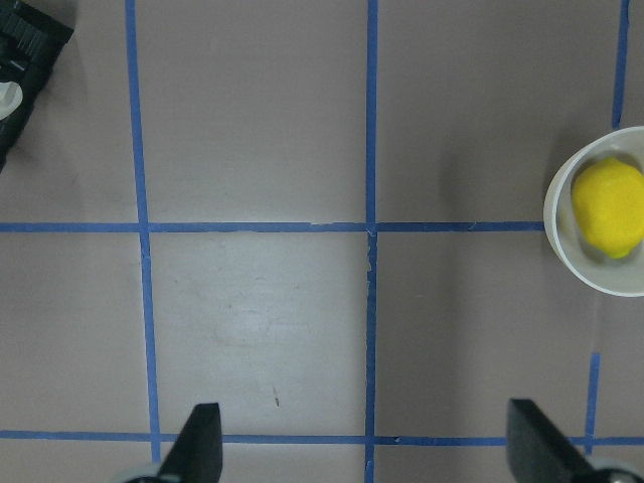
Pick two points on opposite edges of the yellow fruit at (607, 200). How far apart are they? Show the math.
Physical size ≈ 9.0 cm
Edges: (607, 158), (607, 254)
Size in pixels = 254 − 158 = 96 px
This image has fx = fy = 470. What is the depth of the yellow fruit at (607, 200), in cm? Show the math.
Depth = focal length × physical size / size in pixels = 470 × 9.0 / 96 = 44.1 cm
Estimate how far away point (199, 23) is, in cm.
46.1
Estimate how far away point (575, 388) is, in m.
0.51
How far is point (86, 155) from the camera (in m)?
0.48
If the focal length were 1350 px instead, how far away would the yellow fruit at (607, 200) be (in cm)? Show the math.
Depth = focal length × physical size / size in pixels = 1350 × 9.0 / 96 = 126.6 cm
